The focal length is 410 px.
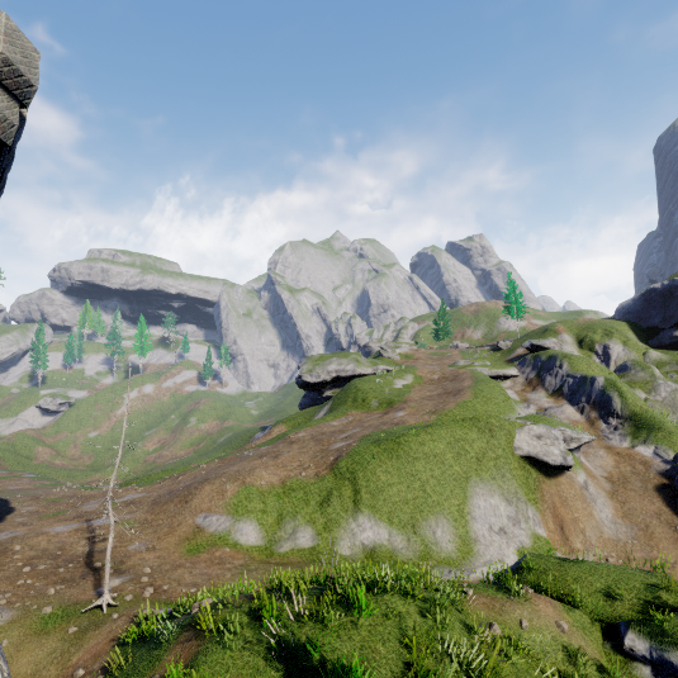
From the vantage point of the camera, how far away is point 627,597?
1327 centimetres

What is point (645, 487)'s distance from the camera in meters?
27.0

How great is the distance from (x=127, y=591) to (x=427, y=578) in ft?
39.2

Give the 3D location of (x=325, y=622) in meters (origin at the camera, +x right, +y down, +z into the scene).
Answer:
(-0.36, 6.59, 9.47)

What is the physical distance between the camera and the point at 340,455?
26994 mm

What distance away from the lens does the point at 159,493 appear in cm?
2740

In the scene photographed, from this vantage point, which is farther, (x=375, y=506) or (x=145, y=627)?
(x=375, y=506)

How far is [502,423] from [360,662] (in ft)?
67.7

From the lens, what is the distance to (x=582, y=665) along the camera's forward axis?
11288 mm

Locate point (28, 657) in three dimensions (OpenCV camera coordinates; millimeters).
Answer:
(-9792, 10019, 12258)

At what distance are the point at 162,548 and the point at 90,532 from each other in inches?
182

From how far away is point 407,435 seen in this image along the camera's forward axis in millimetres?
26615

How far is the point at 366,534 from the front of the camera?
72.6ft

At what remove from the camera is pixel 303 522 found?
22755 millimetres

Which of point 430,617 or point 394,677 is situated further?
point 430,617

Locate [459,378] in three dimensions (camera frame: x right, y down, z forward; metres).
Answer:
(12.95, 4.31, 45.16)

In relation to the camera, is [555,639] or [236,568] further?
[236,568]

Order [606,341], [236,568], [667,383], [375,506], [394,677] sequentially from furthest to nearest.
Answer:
[606,341], [667,383], [375,506], [236,568], [394,677]

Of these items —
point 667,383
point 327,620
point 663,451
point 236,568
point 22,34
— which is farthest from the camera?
point 667,383

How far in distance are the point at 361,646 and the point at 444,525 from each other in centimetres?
1486

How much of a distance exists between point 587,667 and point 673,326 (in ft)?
179

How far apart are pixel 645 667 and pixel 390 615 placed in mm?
7174

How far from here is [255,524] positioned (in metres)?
22.4
